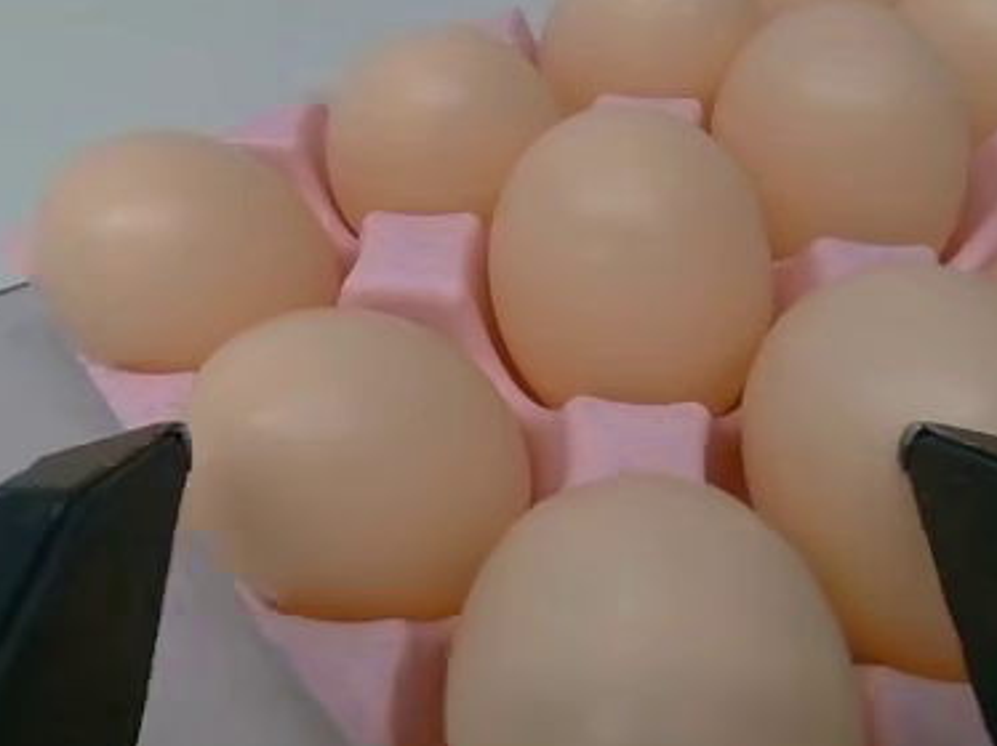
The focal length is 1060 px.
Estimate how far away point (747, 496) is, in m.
0.130
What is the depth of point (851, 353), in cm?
11.3
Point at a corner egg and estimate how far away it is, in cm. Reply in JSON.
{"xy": [657, 731], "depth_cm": 8.5}
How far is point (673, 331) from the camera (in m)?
0.133
